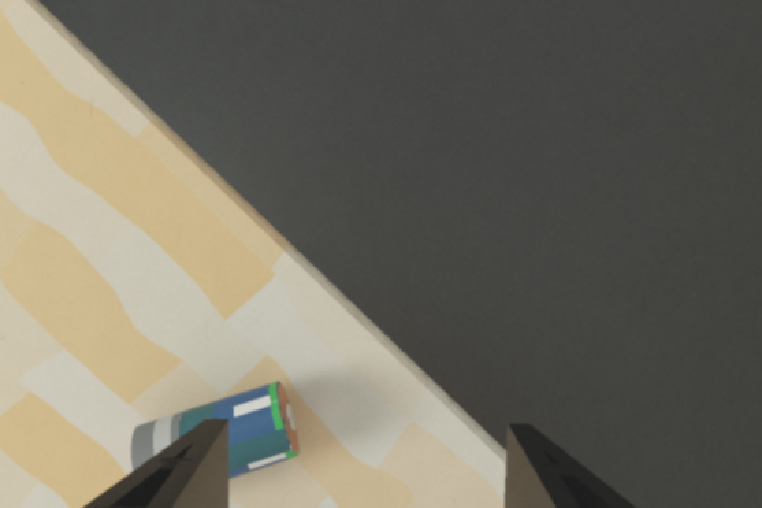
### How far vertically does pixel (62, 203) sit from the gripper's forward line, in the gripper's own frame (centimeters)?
Go 3.3 centimetres up.

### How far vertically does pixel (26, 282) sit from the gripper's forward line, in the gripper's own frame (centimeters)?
Go 0.5 centimetres up.

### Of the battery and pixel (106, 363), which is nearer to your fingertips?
It would be the battery.

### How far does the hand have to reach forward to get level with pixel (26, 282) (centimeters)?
12.3 centimetres forward.

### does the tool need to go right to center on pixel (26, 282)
No.

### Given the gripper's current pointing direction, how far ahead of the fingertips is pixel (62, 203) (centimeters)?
Around 12.9 centimetres to go.

